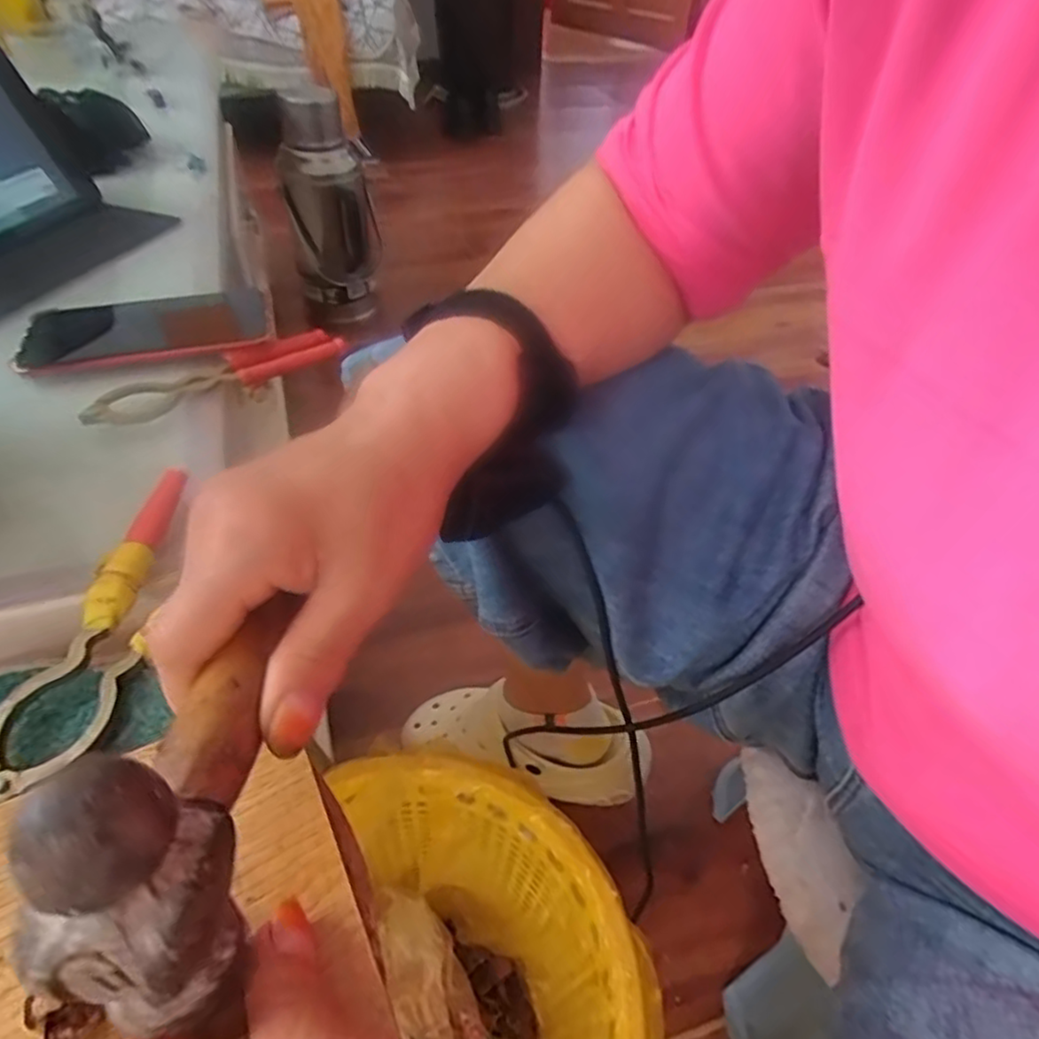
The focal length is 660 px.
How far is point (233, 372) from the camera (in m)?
0.420
